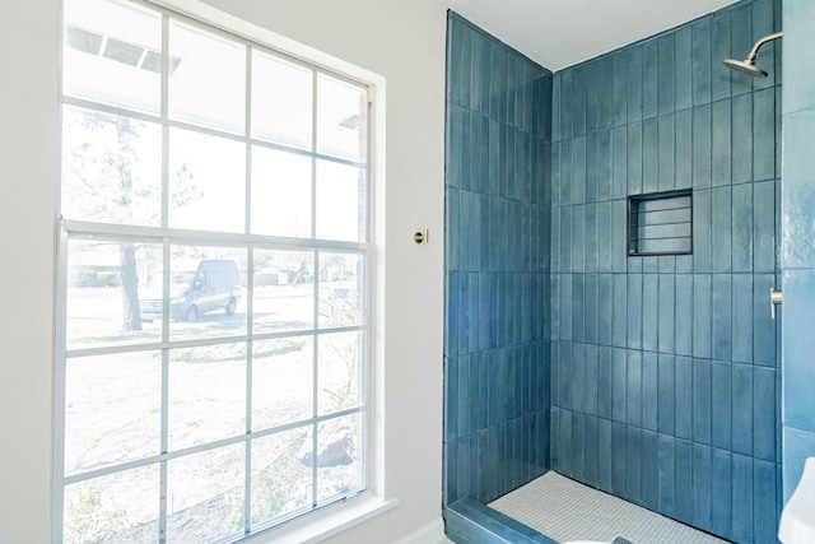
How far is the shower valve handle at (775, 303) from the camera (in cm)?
144.4
